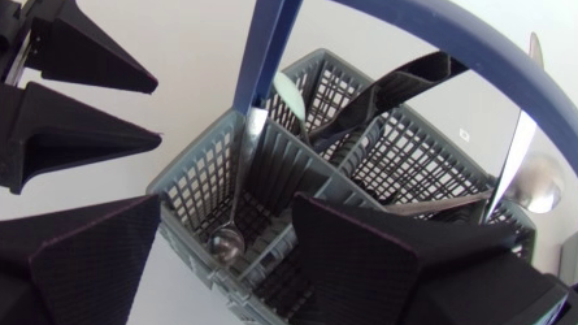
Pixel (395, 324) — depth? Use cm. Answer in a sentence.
Measured from the camera, pixel (395, 324) is 5.2 cm away.
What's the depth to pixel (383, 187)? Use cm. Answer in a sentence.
Pixel (383, 187) appears at a camera distance of 23.7 cm.
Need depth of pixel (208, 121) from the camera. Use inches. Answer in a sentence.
From the lens, pixel (208, 121) is about 11.2 in away.
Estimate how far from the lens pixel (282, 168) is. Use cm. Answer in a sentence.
Looking through the camera, pixel (282, 168) is about 17.9 cm away.
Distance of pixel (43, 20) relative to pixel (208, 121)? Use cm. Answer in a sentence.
The Euclidean distance from pixel (208, 121) to pixel (43, 20) measures 19.2 cm.
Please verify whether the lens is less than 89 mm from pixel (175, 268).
nope
